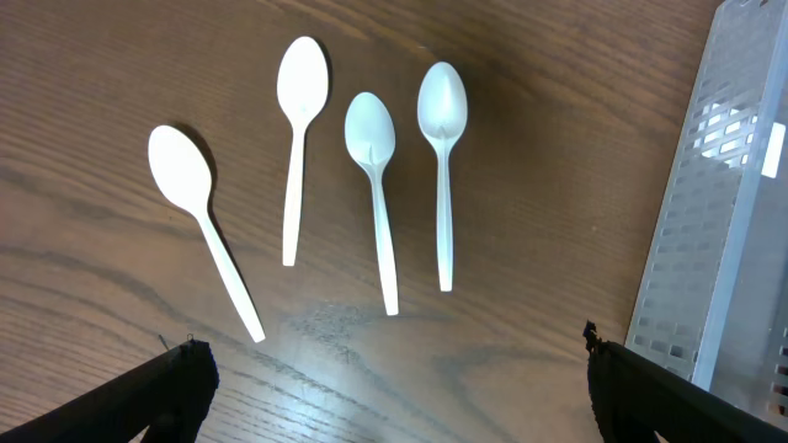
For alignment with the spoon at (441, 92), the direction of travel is right.
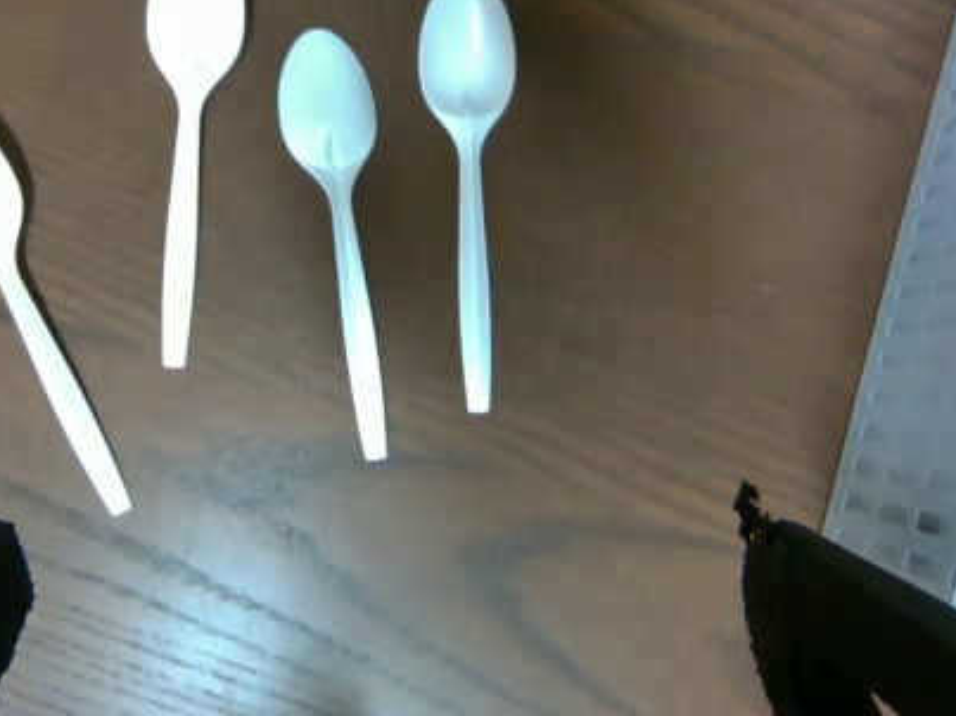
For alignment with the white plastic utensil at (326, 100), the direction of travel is left.
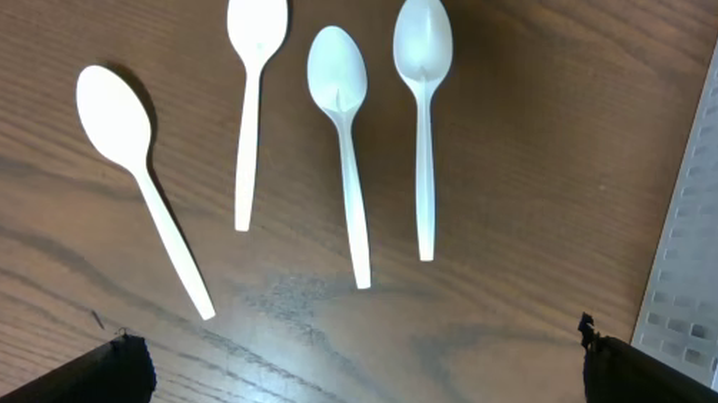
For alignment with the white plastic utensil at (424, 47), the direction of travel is right.
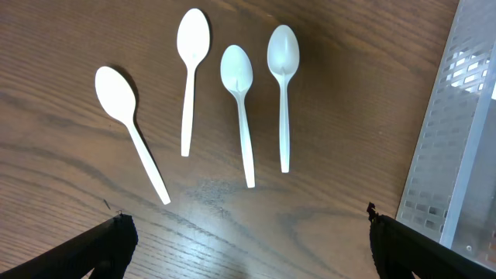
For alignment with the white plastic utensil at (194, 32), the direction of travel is left.
